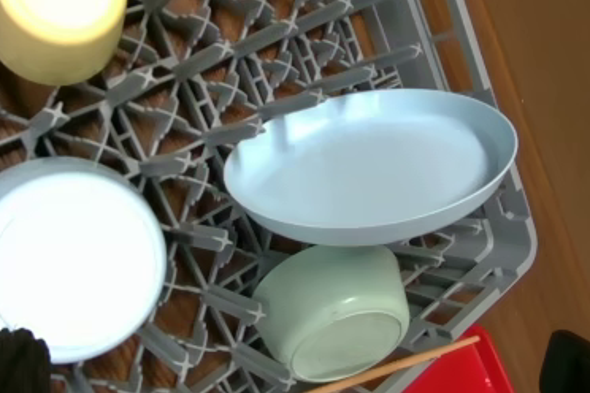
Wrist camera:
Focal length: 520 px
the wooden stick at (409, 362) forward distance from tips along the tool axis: 8 in
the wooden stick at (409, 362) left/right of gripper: Right
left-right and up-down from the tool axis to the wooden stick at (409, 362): Right: 3 in / down: 9 in
